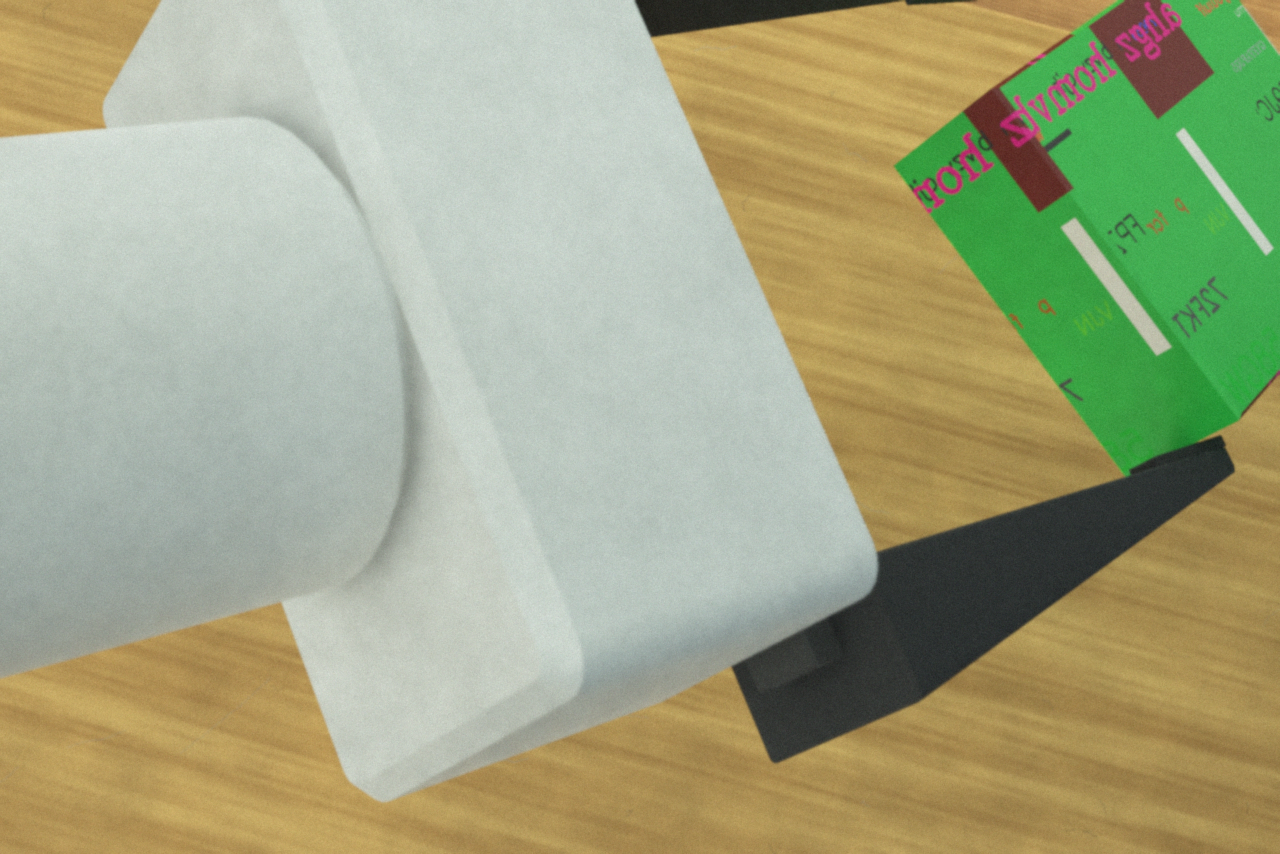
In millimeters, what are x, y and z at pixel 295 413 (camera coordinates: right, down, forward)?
(-37, -1, 198)

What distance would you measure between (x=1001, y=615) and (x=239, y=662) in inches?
9.91

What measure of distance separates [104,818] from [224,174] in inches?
11.44

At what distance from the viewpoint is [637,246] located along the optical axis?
0.228 metres

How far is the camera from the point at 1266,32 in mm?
1396

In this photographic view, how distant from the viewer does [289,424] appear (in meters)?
0.198

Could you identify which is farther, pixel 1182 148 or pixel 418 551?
pixel 1182 148

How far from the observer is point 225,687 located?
0.456 metres

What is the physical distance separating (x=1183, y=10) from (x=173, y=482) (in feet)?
0.773

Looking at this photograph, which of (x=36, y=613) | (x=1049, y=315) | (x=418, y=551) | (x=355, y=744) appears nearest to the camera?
(x=36, y=613)

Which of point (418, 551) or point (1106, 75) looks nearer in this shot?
point (418, 551)

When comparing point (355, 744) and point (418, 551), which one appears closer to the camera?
point (418, 551)

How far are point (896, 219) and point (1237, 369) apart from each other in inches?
6.81

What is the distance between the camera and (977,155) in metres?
0.316

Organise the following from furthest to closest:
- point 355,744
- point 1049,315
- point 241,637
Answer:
point 241,637
point 1049,315
point 355,744

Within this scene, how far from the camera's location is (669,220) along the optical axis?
0.232 meters

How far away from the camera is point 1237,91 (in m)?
0.348

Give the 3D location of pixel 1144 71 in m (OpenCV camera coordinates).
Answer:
(0.092, -0.065, 0.334)

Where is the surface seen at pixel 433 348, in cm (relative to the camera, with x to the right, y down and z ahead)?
(-2.3, -0.9, 20.7)

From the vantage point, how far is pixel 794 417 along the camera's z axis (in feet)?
0.755

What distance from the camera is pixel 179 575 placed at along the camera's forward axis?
7.77 inches

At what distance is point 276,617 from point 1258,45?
26.4cm

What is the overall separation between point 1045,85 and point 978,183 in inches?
0.79
